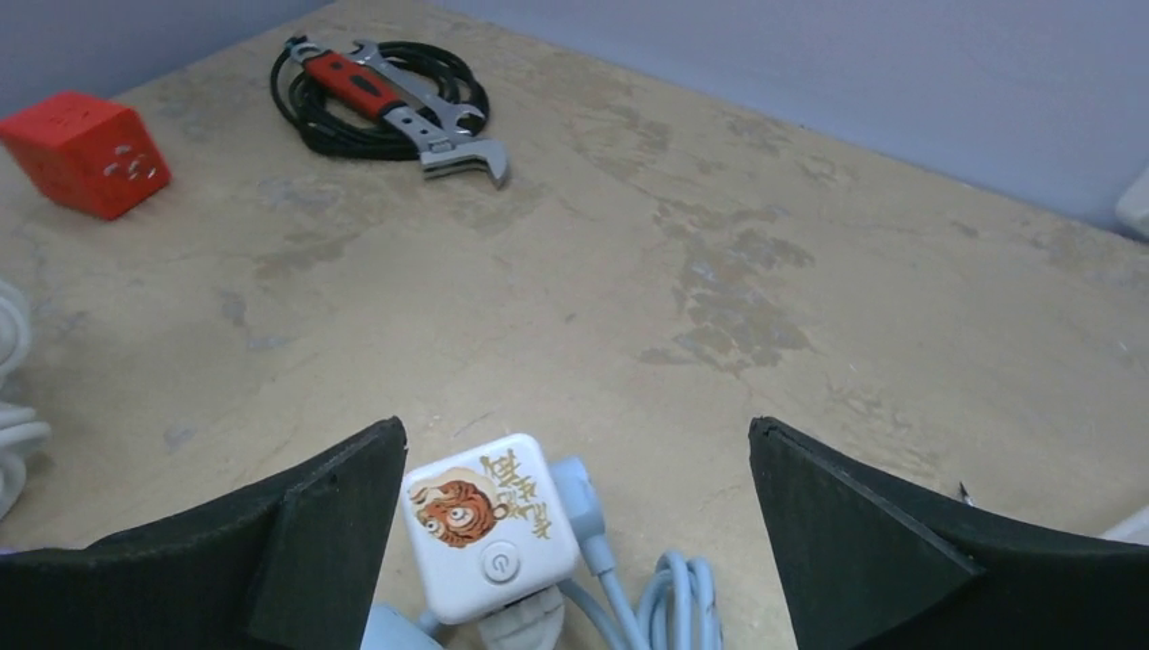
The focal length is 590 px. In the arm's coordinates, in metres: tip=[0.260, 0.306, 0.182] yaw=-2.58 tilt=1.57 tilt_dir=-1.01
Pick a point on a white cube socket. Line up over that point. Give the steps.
White cube socket: pixel (488, 528)
Spot straight below the gripper: (571, 568)
Offset right in the image ≈ -0.030 m
Offset up in the image ≈ 0.012 m
Image right, in the arm's axes = (cos(yaw), sin(yaw)) = (cos(-2.58), sin(-2.58)) = (-0.846, -0.533)
Image up, in the arm's axes = (-sin(yaw), cos(yaw)) = (0.533, -0.846)
Move = offset right × image right + offset up × image up = -0.030 × (-0.846, -0.533) + 0.012 × (0.533, -0.846) = (0.032, 0.006) m
Target = tip + move = (0.260, 0.306) + (0.032, 0.006) = (0.292, 0.312) m
Distance to move = √(0.032² + 0.006²) = 0.033 m
Lined up to begin with (within 0.02 m)? 0.033 ≥ 0.02, so no
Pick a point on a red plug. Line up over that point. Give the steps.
Red plug: pixel (90, 152)
Spot straight below the gripper: (571, 568)
Offset right in the image ≈ -0.328 m
Offset up in the image ≈ 0.275 m
Image right, in the arm's axes = (cos(yaw), sin(yaw)) = (cos(-2.58), sin(-2.58)) = (-0.846, -0.533)
Image up, in the arm's axes = (-sin(yaw), cos(yaw)) = (0.533, -0.846)
Move = offset right × image right + offset up × image up = -0.328 × (-0.846, -0.533) + 0.275 × (0.533, -0.846) = (0.424, -0.058) m
Target = tip + move = (0.260, 0.306) + (0.424, -0.058) = (0.684, 0.248) m
Distance to move = √(0.424² + (-0.058)²) = 0.428 m
Lined up to begin with (within 0.02 m)? 0.428 ≥ 0.02, so no
